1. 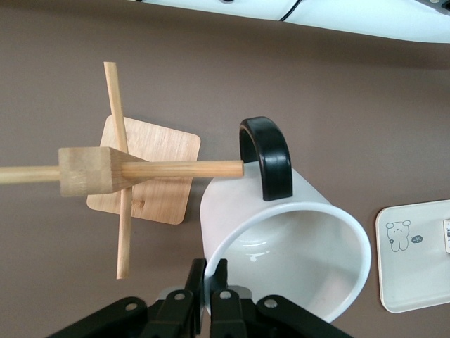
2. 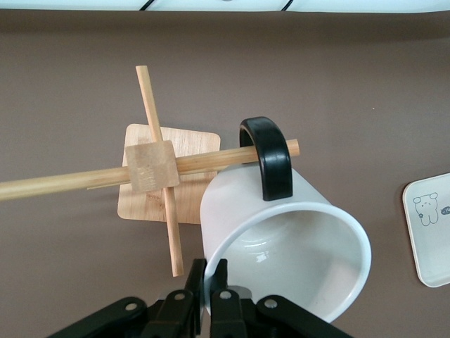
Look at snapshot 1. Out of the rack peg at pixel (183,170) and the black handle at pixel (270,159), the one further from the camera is the rack peg.
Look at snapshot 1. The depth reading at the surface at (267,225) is 234 millimeters.
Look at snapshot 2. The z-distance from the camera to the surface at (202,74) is 489 millimeters.
